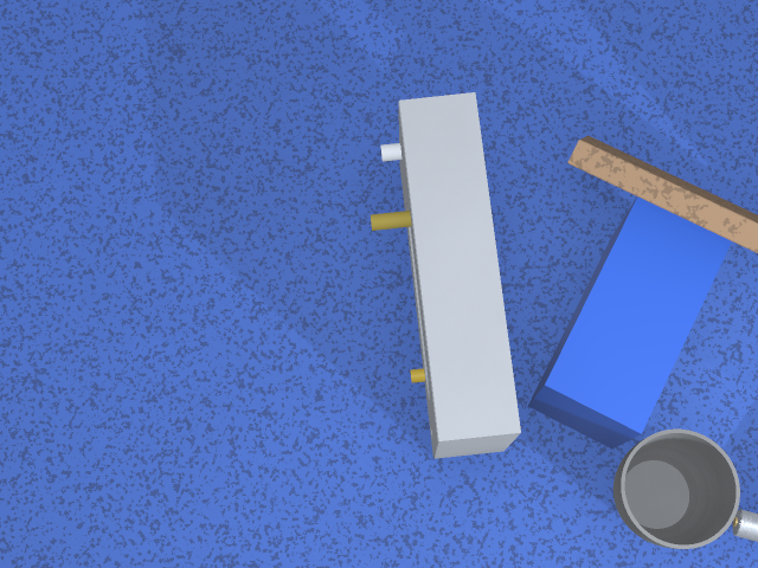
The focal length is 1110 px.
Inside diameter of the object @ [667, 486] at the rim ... 5 centimeters
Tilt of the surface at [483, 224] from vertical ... 90 degrees
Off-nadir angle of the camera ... 14 degrees
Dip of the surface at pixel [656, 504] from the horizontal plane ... 0 degrees
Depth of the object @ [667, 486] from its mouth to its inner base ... 6 centimeters
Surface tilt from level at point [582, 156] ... 25 degrees
